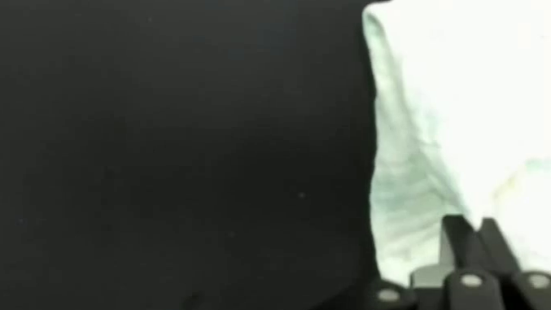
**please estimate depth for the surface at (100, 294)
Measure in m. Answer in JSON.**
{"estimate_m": 0.207}

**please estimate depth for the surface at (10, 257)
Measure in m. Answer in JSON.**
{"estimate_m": 0.209}

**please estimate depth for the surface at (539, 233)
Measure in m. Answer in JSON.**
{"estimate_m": 0.158}

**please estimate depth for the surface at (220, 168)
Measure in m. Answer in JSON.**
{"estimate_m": 0.189}

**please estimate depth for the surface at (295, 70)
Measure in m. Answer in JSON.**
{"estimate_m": 0.178}

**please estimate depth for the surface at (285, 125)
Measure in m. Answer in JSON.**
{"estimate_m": 0.182}

